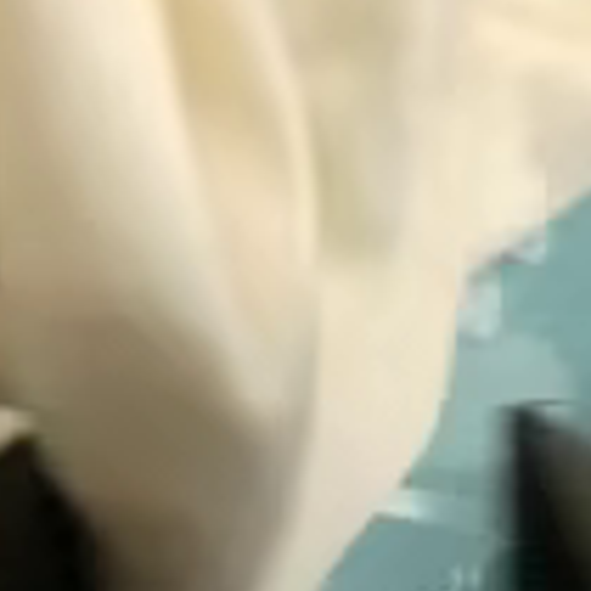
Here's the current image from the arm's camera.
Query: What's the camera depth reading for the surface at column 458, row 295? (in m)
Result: 0.269
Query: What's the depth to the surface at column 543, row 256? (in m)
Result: 0.292
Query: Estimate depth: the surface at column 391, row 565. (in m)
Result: 0.276
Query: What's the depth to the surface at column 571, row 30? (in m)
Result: 0.278
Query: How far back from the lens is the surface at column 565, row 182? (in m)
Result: 0.286
